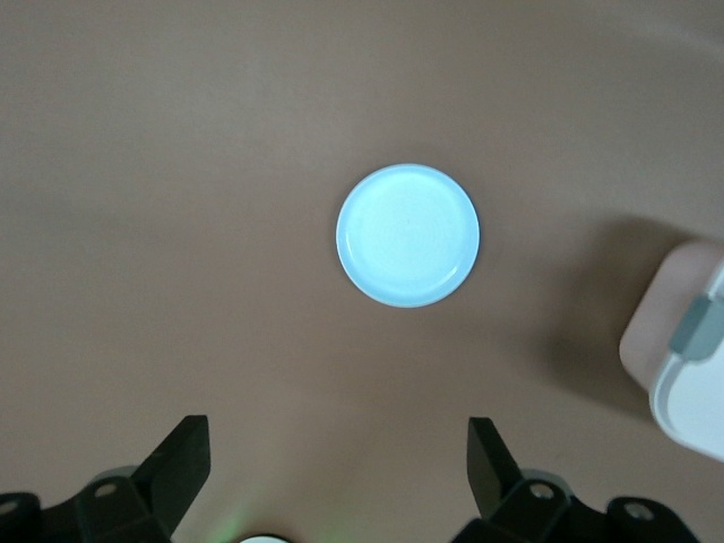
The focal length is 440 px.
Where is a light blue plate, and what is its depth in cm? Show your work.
Location: (408, 229)
Endpoints: (357, 185), (457, 285)
Size in the image = √((457 - 357)² + (285 - 185)²) = 141 px
Real size ≈ 18.7 cm
Distance from the camera = focal length · real size / size in the image = 440 · 18.7 / 141 = 58.4 cm
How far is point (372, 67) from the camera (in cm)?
55.4
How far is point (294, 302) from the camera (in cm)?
62.7
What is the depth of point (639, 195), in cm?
55.7
